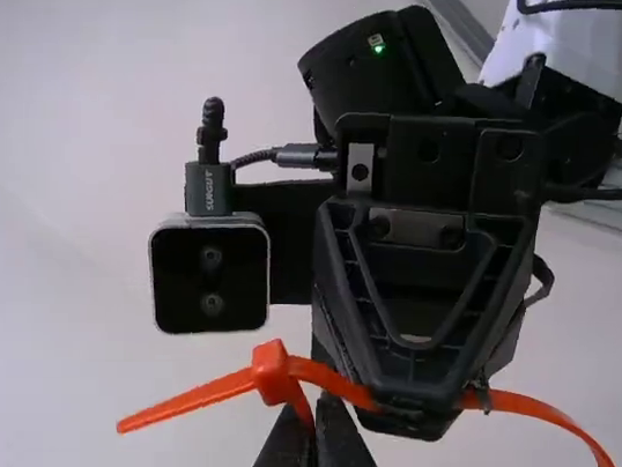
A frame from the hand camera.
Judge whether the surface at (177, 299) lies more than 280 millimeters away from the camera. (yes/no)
No
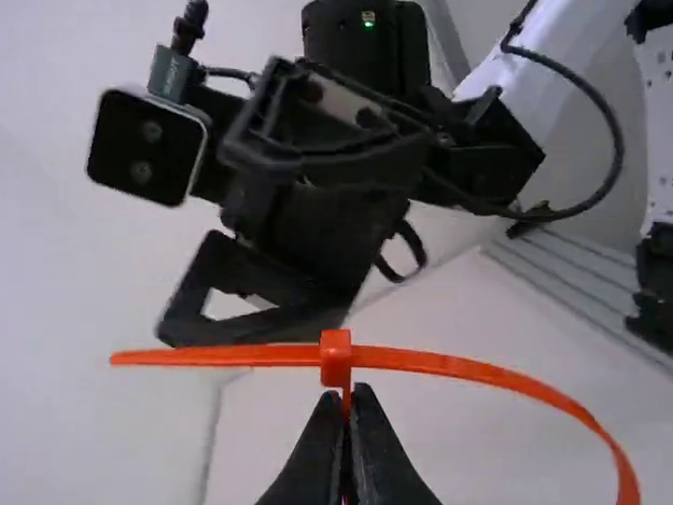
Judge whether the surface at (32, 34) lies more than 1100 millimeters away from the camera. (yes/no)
No
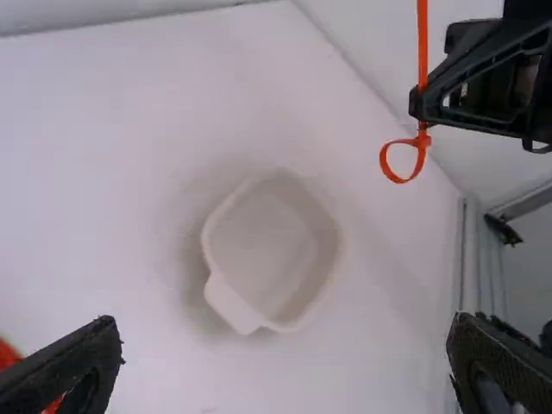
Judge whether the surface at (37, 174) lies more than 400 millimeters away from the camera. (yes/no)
No
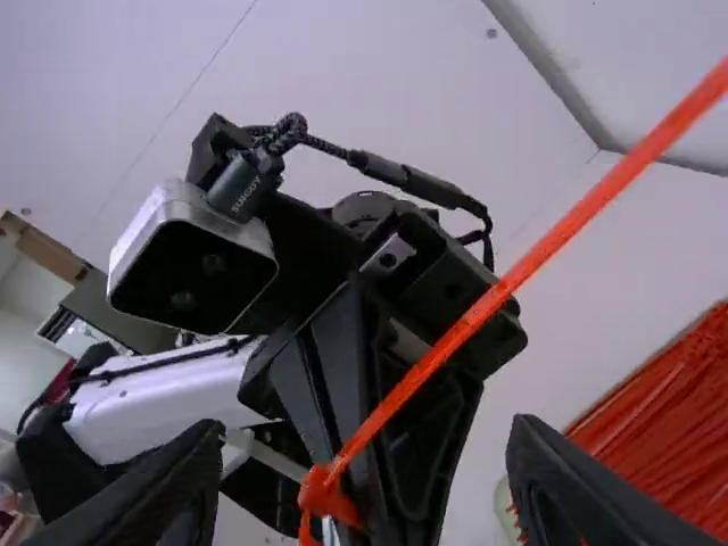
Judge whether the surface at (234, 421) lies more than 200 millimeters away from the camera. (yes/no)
Yes
